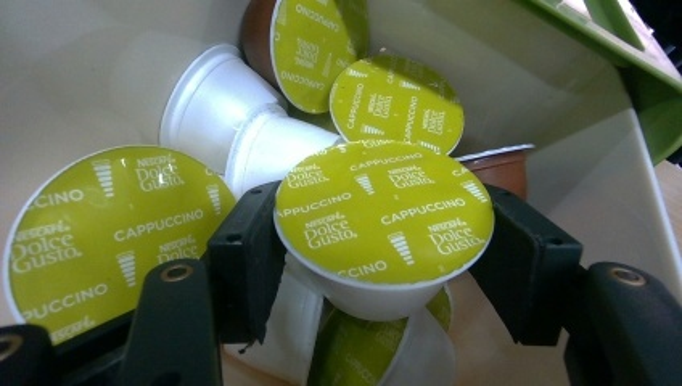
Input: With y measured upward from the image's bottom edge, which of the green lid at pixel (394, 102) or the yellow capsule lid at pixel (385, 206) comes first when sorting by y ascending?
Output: The yellow capsule lid.
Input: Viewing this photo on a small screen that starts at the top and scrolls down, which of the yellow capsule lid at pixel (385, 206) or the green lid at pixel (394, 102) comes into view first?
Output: The green lid.
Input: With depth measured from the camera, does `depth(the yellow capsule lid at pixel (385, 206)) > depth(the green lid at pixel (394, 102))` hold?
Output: No.
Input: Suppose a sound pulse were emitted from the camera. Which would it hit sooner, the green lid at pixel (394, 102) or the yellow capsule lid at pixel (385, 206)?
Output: The yellow capsule lid.
